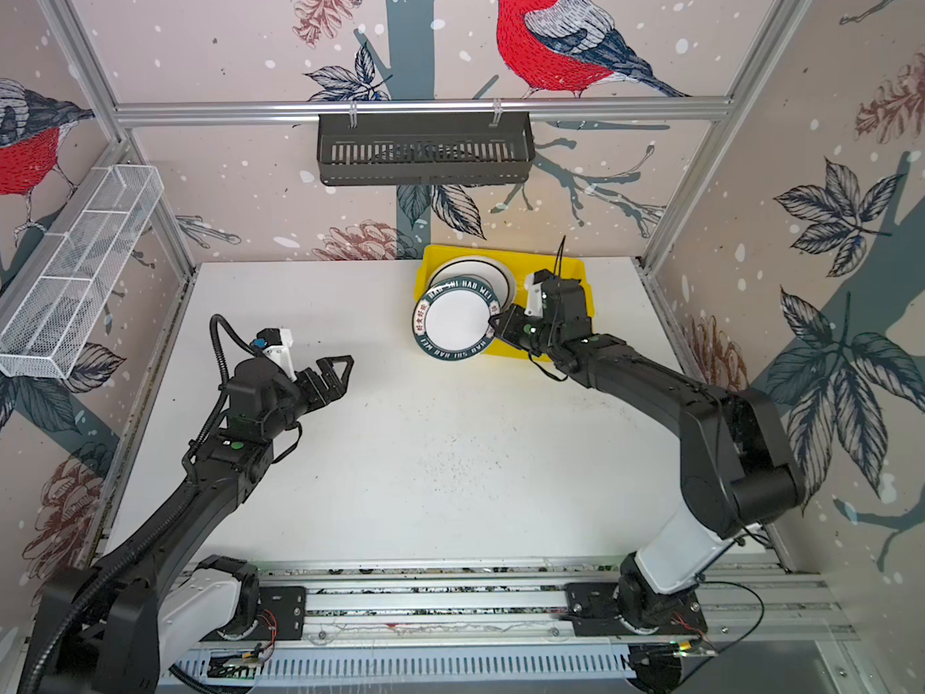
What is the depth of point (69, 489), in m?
0.835
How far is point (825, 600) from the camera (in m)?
0.766
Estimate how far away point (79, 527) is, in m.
0.862
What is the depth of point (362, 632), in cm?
73.3
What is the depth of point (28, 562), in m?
0.742
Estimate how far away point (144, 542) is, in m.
0.466
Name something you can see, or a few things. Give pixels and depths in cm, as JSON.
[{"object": "aluminium rail frame", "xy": [441, 605], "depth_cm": 75.6}, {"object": "white wire mesh basket", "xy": [53, 322], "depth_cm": 73.3}]
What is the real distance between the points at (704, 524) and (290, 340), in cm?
58.7
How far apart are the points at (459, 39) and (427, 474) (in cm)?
80.7
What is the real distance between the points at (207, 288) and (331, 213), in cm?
37.9
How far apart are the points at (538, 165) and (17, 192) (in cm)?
98.4
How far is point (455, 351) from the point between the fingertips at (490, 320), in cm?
9.2
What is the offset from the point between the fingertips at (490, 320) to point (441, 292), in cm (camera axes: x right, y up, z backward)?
-8.8, 5.6, -6.6
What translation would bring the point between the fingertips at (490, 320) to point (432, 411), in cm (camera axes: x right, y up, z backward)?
-11.0, -18.6, -3.5
